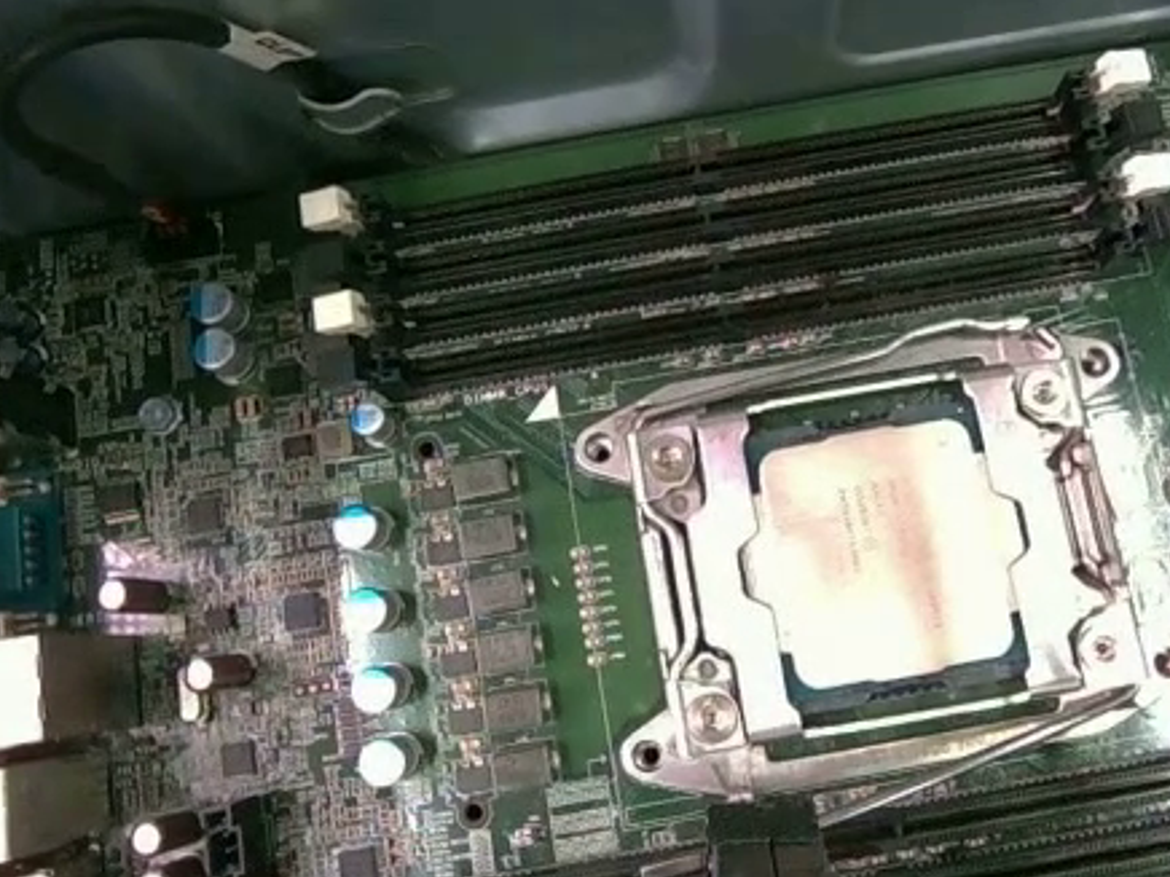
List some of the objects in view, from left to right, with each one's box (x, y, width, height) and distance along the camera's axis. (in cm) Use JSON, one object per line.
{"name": "cylindrical capacitor", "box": [97, 577, 80, 37], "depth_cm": 18.5}
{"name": "cylindrical capacitor", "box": [129, 810, 75, 48], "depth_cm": 17.9}
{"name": "cylindrical capacitor", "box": [137, 394, 45, 43], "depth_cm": 20.1}
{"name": "cylindrical capacitor", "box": [182, 652, 73, 43], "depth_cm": 18.2}
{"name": "cylindrical capacitor", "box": [188, 282, 62, 51], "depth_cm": 19.9}
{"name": "cylindrical capacitor", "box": [193, 327, 62, 57], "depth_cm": 19.7}
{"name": "cylindrical capacitor", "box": [333, 504, 61, 48], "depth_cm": 19.0}
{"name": "cylindrical capacitor", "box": [343, 587, 62, 49], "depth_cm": 18.7}
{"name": "cylindrical capacitor", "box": [349, 662, 64, 54], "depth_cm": 18.4}
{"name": "cylindrical capacitor", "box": [349, 400, 48, 48], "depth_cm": 19.4}
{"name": "cylindrical capacitor", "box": [357, 732, 67, 56], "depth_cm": 18.2}
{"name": "black memory slot", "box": [378, 102, 685, 142], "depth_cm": 20.6}
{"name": "black memory slot", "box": [381, 236, 722, 158], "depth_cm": 20.2}

